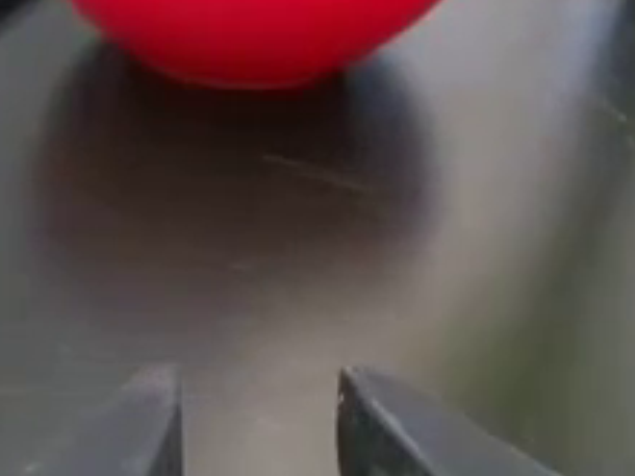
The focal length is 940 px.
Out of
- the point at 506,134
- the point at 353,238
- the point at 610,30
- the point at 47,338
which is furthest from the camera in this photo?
the point at 610,30

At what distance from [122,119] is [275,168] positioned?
77 mm

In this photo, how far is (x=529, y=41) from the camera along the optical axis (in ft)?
1.863

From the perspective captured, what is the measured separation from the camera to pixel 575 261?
1.269ft

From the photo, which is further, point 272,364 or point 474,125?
point 474,125

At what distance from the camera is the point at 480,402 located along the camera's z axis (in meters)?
0.311

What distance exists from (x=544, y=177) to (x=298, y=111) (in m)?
0.116

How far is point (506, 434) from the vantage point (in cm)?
30.0

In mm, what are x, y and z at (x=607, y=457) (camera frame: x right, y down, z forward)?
(87, 67, 301)

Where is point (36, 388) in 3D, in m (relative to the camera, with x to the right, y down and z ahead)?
(-0.090, 0.048, 0.288)

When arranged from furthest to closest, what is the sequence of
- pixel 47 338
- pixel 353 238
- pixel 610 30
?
pixel 610 30 → pixel 353 238 → pixel 47 338

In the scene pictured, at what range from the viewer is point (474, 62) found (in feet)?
1.752

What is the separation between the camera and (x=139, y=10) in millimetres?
384

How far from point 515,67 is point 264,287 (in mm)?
251

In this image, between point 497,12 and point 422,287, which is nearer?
point 422,287

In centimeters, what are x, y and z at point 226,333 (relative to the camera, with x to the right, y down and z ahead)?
(-3.2, 3.3, 32.4)

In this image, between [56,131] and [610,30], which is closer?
[56,131]

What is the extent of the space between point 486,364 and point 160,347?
0.362 ft

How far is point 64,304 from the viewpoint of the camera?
1.054 feet

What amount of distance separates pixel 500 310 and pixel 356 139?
123mm

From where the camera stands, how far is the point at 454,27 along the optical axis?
1.872ft

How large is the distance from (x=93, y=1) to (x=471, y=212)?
0.183 m

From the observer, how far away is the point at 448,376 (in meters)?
0.320
